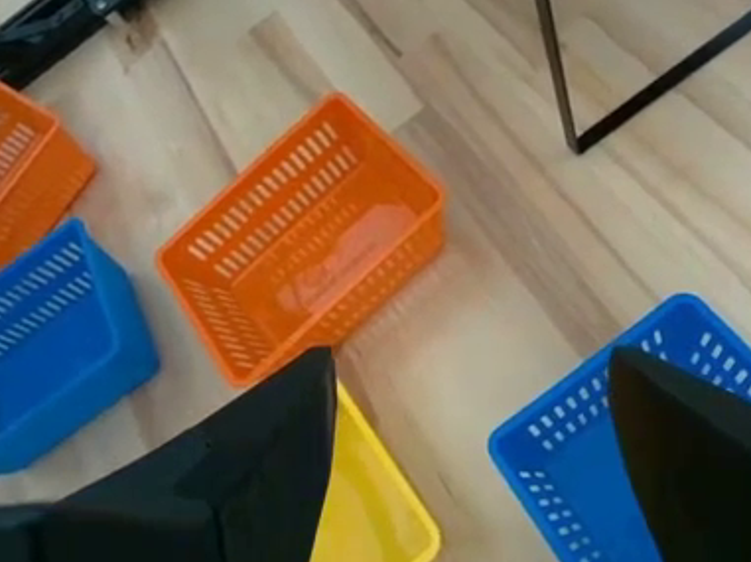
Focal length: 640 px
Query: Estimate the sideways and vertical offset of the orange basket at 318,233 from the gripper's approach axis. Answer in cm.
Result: 7.8 cm left; 7.7 cm down
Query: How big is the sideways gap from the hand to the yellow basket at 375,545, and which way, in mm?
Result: 34 mm left
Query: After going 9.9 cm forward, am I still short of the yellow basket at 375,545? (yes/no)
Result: Yes
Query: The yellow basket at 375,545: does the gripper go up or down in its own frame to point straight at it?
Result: Down
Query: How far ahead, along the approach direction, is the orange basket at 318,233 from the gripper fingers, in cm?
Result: 30.7 cm
